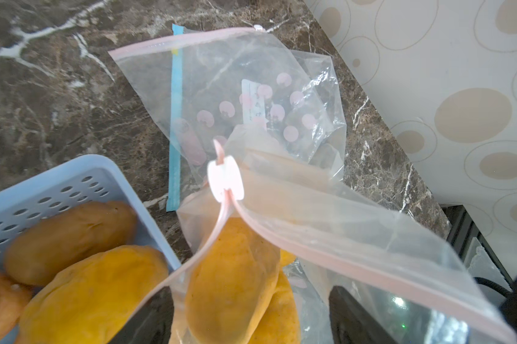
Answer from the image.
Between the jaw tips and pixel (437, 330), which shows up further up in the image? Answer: the jaw tips
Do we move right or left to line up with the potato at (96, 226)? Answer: left
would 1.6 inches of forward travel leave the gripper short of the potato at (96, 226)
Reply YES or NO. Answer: YES
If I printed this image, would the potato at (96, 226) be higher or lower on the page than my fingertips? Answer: higher
